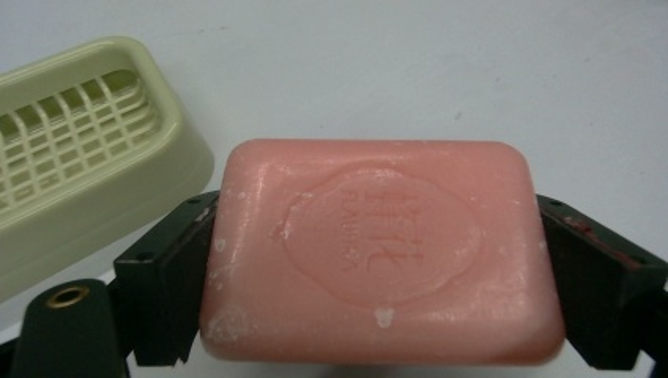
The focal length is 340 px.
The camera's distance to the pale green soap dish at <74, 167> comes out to 146 millimetres.
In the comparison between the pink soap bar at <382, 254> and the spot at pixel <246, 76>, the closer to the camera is the pink soap bar at <382, 254>.
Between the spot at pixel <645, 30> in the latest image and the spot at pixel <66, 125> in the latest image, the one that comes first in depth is the spot at pixel <66, 125> in the latest image.
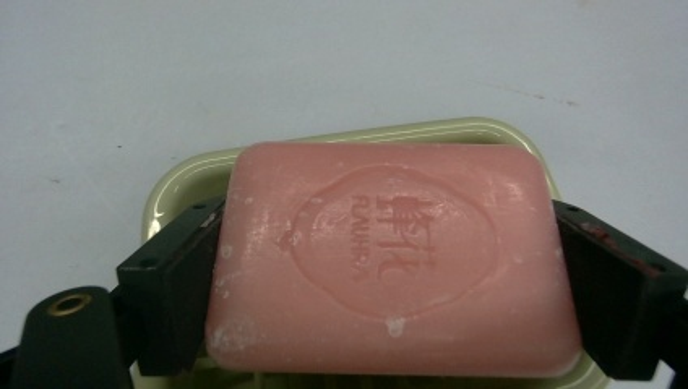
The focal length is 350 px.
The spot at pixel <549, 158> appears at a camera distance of 145 millimetres.
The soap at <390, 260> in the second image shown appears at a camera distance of 71 millimetres.
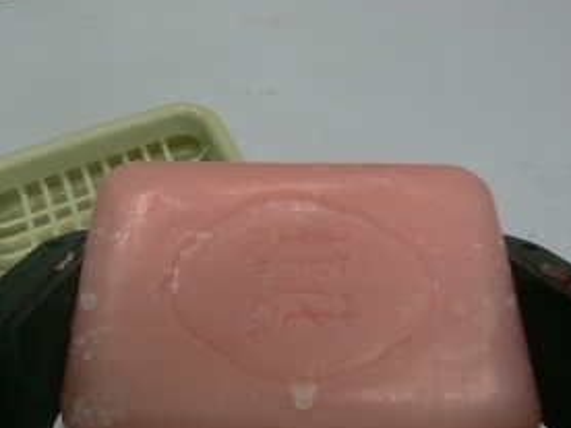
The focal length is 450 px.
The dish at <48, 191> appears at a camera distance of 194 millimetres.
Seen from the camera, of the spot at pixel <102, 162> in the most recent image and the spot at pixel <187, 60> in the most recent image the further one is the spot at pixel <187, 60> in the most recent image.
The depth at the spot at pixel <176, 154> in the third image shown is 216 millimetres.
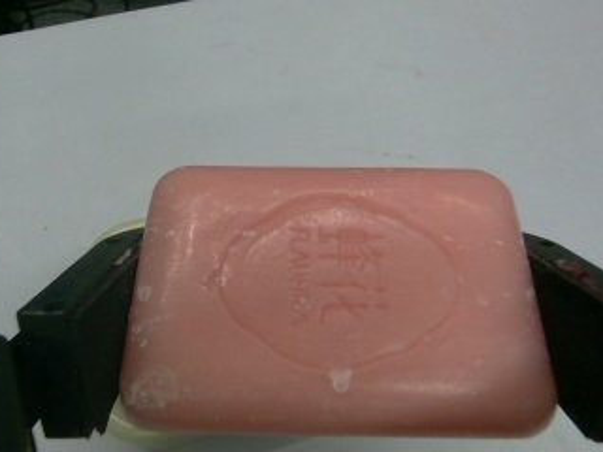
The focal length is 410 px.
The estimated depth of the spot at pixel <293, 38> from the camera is 275 millimetres.
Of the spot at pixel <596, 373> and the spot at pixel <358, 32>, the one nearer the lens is the spot at pixel <596, 373>.
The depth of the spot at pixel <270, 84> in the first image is 186 millimetres.
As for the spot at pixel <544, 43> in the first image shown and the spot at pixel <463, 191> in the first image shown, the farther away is the spot at pixel <544, 43> in the first image shown.
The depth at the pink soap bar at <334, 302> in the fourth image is 73 millimetres.
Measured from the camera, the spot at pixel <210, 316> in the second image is 71 millimetres away.
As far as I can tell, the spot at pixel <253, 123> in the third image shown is 250 millimetres from the camera.
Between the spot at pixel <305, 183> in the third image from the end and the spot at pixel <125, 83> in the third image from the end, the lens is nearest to the spot at pixel <305, 183> in the third image from the end.
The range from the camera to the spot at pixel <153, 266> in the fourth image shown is 75 millimetres.
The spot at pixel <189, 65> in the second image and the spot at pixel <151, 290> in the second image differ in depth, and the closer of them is the spot at pixel <151, 290> in the second image.
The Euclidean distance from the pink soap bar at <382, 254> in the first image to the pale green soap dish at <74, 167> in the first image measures 144 millimetres.
